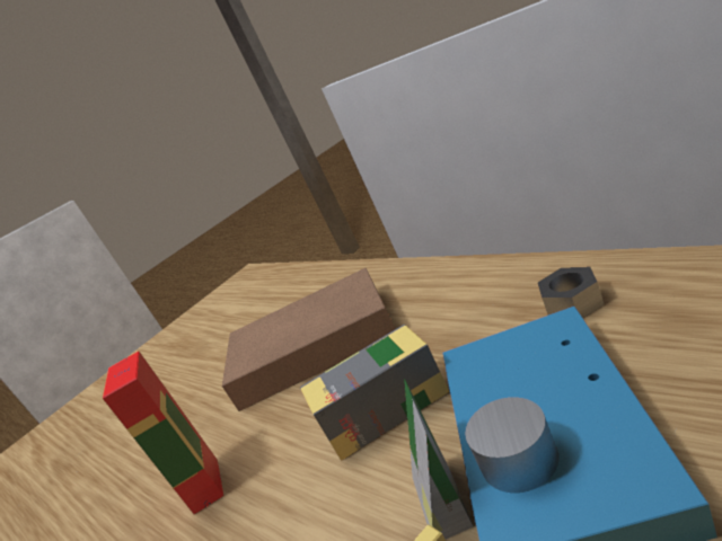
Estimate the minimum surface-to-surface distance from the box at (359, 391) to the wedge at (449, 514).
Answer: 4.8 centimeters
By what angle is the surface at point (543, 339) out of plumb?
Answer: 90°
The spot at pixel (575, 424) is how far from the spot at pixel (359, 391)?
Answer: 13.3 centimeters
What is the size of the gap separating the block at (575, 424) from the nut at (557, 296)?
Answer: 1.2 centimeters
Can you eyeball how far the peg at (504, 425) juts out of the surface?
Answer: 2.4 centimeters
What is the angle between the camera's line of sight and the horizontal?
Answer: 22°
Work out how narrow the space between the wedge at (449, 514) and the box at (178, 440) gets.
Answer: 14.3 centimeters
